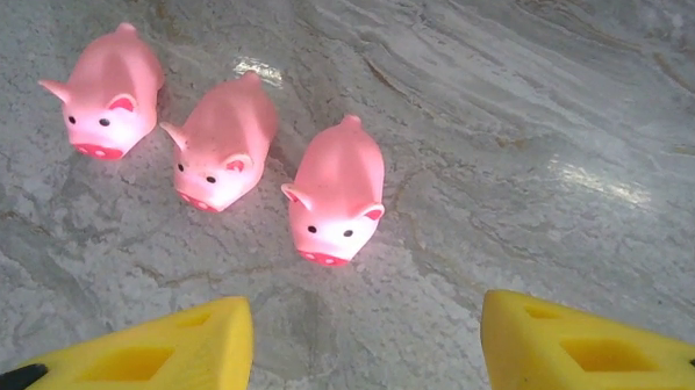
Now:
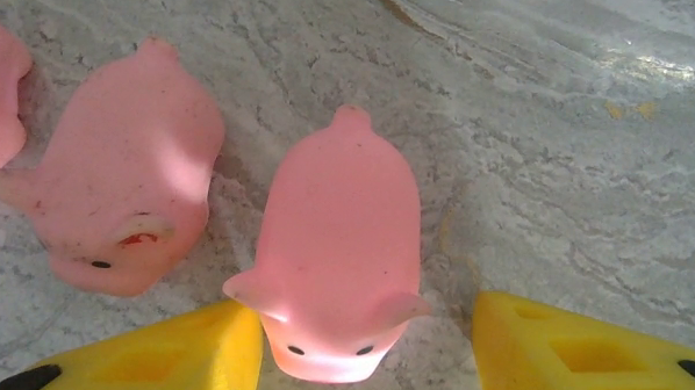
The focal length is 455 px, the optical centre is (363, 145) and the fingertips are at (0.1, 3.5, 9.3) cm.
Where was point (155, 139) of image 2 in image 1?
[247, 119]
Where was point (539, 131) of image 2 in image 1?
[457, 150]
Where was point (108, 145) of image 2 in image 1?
[224, 119]
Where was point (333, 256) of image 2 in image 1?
[336, 181]
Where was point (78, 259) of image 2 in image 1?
[201, 174]
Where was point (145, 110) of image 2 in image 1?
[245, 105]
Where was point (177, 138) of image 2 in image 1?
[258, 121]
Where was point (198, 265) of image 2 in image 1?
[250, 204]
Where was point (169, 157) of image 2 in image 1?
[253, 130]
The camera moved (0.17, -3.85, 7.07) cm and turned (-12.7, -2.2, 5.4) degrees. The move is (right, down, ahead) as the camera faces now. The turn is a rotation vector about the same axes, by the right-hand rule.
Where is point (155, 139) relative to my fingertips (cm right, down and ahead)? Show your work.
Same point in image 1: (247, 119)
Lens distortion: small
Corrected for the turn = (247, 119) rotated by (12.7, 2.2, -5.4) degrees = (255, 26)
Parallax in y = 26 - 139 = -113 px
Pixels from centre = 26 - 145 = -119 px
Depth = (focal length * move down - pixels from centre * move ahead) / parallax = (455 * (-3.85) - (-119) * 7.07) / (-113) = (-1751.75 - (-841.33)) / (-113) = -910.42 / (-113) = 8.1 cm
Right of the camera = (x - centre x) * depth / focal length = (155 - 363) * 8.1 / 455 = -3.7 cm
Down from the camera = (y - centre y) * depth / focal length = (139 - 145) * 8.1 / 455 = -0.1 cm
Offset = (right, down, depth) - fingertips = (-3.7, -0.1, 8.1) - (0.1, 3.5, 9.3) = (-3.8, -3.6, -1.2) cm
Between the fingers? no
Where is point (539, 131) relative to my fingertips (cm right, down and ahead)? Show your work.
Same point in image 1: (457, 150)
Lens distortion: small
Corrected for the turn = (457, 150) rotated by (12.7, 2.2, -5.4) degrees = (473, 37)
Parallax in y = 37 - 131 = -94 px
Pixels from centre = 37 - 145 = -108 px
Depth = (focal length * move down - pixels from centre * move ahead) / parallax = (455 * (-3.85) - (-108) * 7.07) / (-94) = (-1751.75 - (-763.56)) / (-94) = -988.19 / (-94) = 10.5 cm
Right of the camera = (x - centre x) * depth / focal length = (539 - 363) * 10.5 / 455 = 4.1 cm
Down from the camera = (y - centre y) * depth / focal length = (131 - 145) * 10.5 / 455 = -0.3 cm
Offset = (right, down, depth) - fingertips = (4.1, -0.3, 10.5) - (0.1, 3.5, 9.3) = (4.0, -3.8, 1.2) cm
Between the fingers? no
